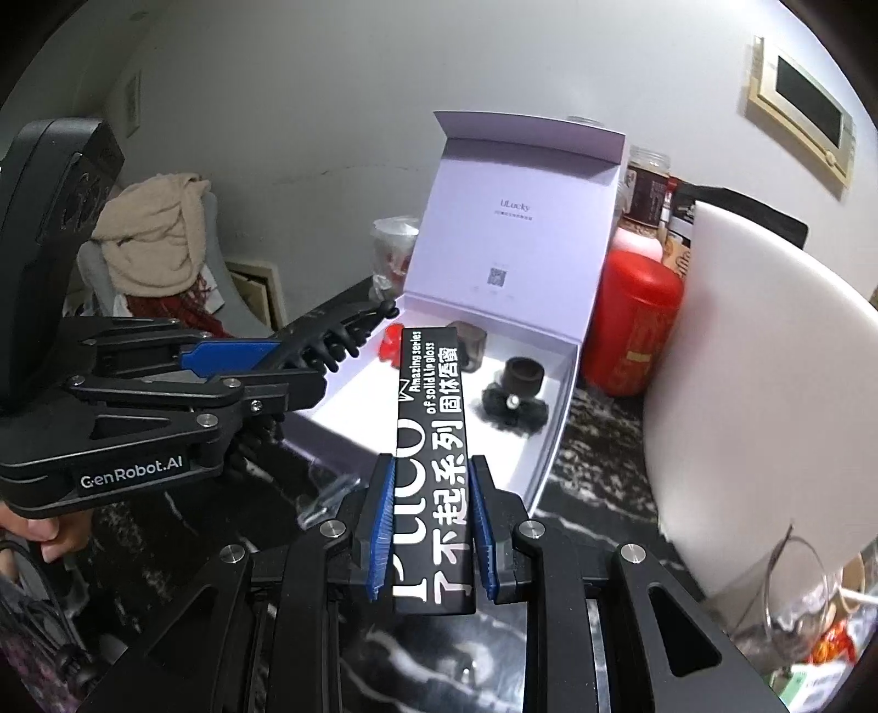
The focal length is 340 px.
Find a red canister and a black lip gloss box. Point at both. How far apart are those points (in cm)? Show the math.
Red canister: pixel (638, 300), depth ≈ 28.7 cm
Black lip gloss box: pixel (431, 496), depth ≈ 10.6 cm
Offset across the image ≈ 23.5 cm
Depth offset = 28.7 − 10.6 = 18.1 cm
Total distance = √(offset across the image² + depth offset²) = √(23.5² + 18.1²) = 29.7 cm
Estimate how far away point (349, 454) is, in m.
0.244
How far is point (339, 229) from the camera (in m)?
0.715
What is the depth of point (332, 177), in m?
0.644
